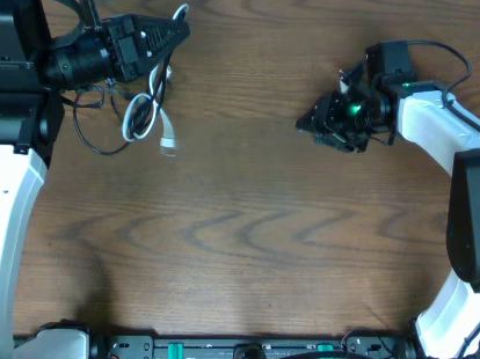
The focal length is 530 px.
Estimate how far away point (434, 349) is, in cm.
64.6
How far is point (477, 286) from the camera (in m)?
0.510
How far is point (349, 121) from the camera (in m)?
0.816
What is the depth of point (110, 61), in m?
0.557
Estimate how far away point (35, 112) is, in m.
0.477
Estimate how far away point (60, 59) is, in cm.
53.7
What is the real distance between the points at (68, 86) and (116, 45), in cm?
6.9
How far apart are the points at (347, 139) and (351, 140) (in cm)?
1.1
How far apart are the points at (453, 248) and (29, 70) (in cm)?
44.7
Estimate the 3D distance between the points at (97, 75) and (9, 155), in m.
0.142
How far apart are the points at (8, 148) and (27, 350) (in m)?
0.241
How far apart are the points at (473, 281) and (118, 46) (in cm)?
40.9
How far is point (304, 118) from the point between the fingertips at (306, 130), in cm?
3.3
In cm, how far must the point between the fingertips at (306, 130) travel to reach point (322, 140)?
3.5
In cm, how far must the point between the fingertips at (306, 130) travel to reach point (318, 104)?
6.8
